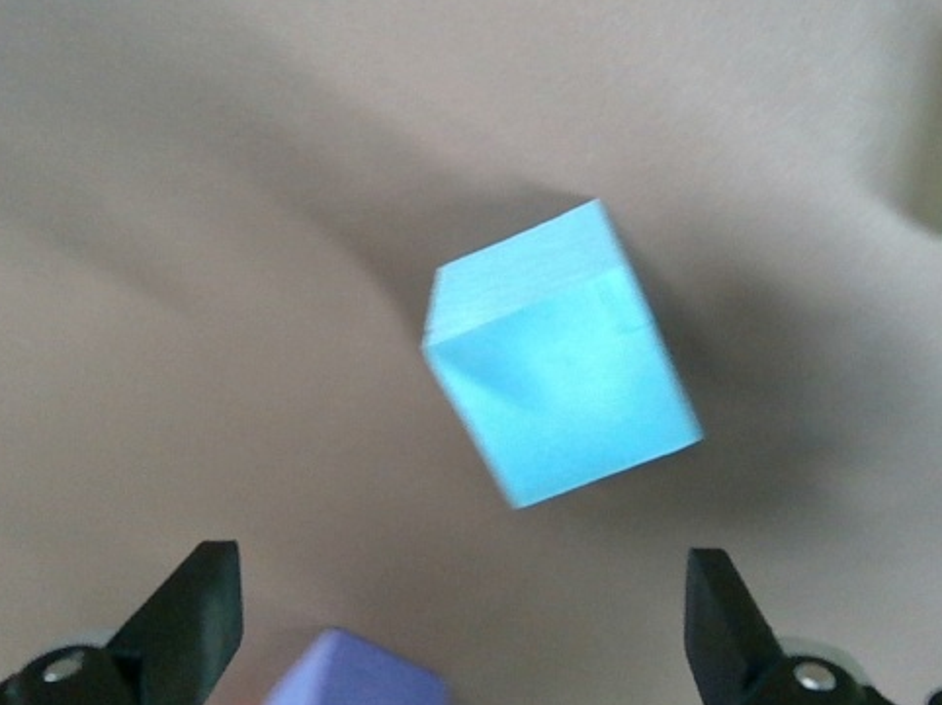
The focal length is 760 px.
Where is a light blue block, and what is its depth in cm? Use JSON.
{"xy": [548, 358], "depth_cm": 20.7}
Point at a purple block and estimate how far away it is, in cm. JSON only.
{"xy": [352, 702], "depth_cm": 29.0}
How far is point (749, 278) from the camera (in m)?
0.26
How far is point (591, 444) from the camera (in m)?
0.22
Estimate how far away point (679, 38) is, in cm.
22.9
